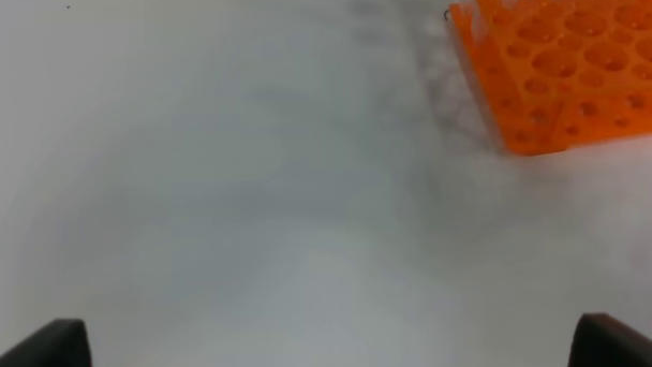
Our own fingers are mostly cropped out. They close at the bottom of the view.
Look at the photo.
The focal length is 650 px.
Query: Estimate how far the rack at (567, 59) sits to the left or right of the gripper tips. Report lengths in centimeters.
Result: right 15.6
